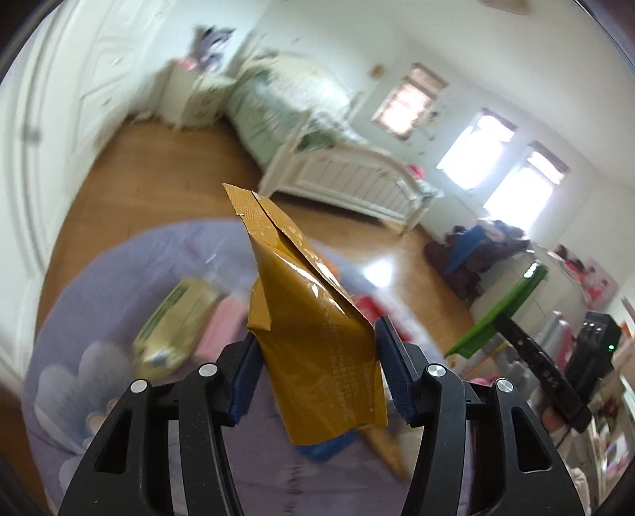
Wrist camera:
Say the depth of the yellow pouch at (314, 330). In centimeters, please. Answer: 9.5 centimeters
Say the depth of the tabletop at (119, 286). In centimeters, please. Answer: 18.6 centimeters
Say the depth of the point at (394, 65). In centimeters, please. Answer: 285.3 centimeters
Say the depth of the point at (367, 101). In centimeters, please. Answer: 330.7 centimeters
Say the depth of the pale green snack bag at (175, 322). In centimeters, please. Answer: 19.1 centimeters
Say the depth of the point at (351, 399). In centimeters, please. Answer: 10.5 centimeters
